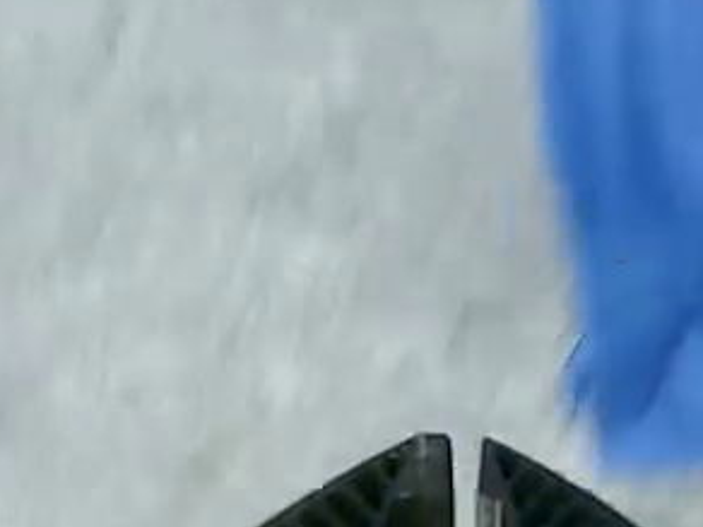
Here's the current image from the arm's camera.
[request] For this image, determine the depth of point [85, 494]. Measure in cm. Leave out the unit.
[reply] 24.4
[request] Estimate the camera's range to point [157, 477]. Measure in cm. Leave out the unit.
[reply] 24.0
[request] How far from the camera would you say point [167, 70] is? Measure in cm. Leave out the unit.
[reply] 21.4
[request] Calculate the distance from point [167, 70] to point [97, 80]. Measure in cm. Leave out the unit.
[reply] 1.4
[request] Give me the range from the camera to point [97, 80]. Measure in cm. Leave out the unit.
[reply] 21.7
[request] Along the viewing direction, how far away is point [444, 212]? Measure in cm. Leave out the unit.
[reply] 21.1
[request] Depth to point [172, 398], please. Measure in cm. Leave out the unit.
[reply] 23.4
